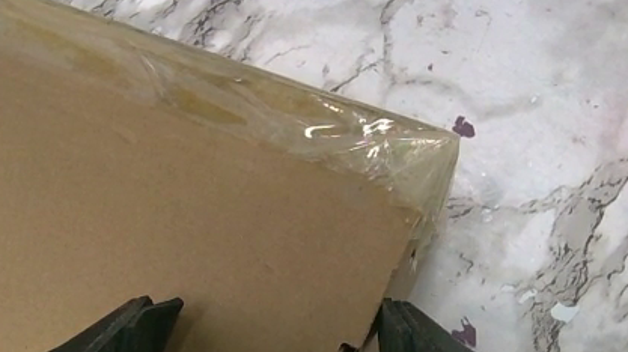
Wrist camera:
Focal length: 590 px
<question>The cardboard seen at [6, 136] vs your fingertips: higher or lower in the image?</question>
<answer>The cardboard seen at [6, 136] is higher in the image.</answer>
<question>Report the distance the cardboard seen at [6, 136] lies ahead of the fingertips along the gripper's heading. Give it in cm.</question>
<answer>Around 5.8 centimetres to go.</answer>
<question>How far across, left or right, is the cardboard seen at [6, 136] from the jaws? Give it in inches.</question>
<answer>Just about 3.2 inches to the left.</answer>
